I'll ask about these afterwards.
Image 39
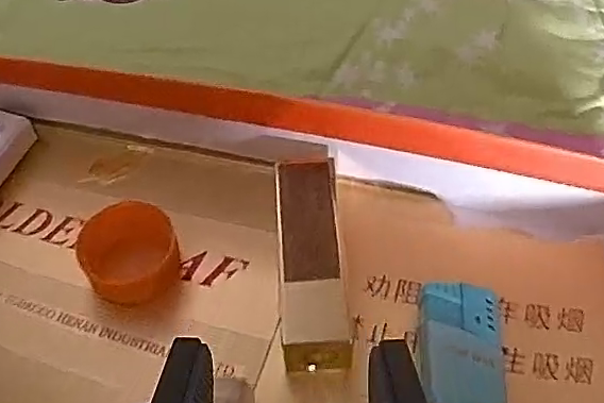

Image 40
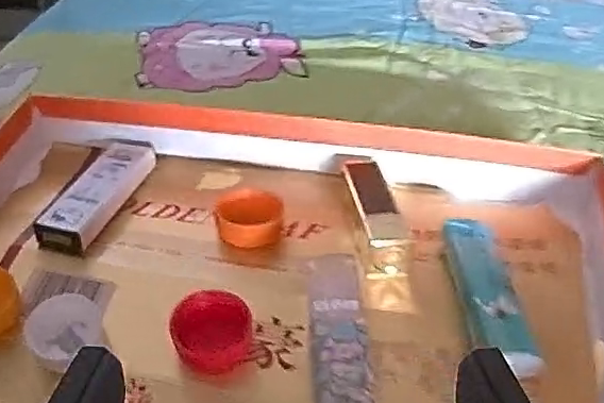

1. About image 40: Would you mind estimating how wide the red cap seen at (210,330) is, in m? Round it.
0.03
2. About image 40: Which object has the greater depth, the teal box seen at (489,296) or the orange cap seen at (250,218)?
orange cap
